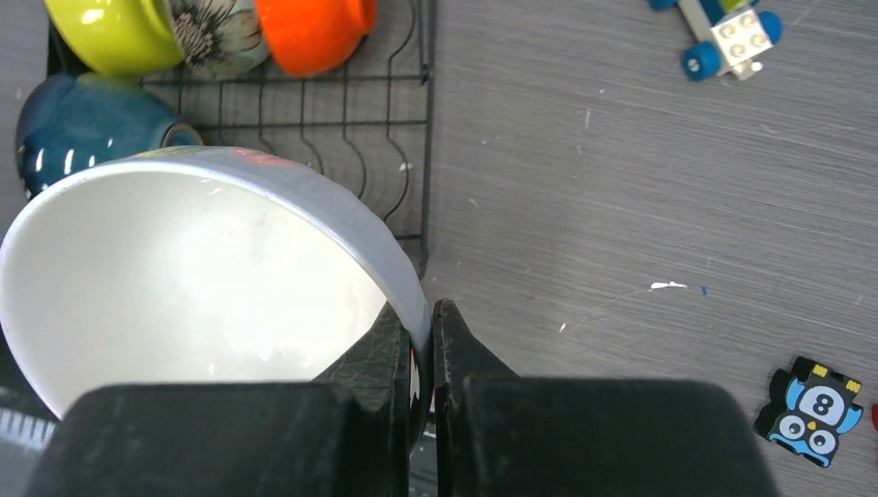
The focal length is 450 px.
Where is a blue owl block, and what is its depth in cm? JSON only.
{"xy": [812, 413], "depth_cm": 32.9}
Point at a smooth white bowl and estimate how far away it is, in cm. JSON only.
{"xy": [175, 284], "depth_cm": 15.7}
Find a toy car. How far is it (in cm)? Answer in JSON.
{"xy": [736, 33], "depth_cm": 32.5}
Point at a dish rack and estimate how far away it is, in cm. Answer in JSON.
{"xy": [343, 121], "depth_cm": 37.6}
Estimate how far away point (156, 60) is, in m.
0.331
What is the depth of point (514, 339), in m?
0.367
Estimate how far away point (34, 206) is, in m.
0.104
